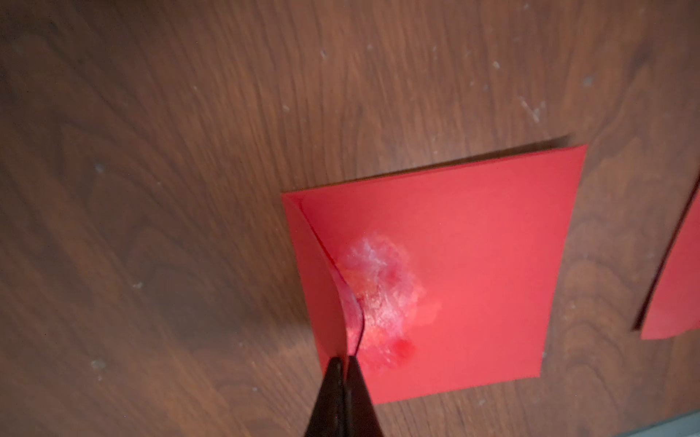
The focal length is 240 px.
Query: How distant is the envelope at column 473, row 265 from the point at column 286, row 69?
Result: I'd say 10.0 centimetres.
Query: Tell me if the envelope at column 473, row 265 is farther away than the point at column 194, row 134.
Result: Yes
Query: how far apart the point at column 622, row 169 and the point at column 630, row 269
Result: Roughly 5.0 centimetres.
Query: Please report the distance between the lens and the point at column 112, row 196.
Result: Close to 8.8 centimetres.
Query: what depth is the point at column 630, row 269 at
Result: Roughly 11.7 centimetres from the viewpoint.
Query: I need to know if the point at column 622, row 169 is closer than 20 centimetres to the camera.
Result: Yes
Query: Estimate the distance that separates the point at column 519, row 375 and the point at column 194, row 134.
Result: About 18.6 centimetres apart.
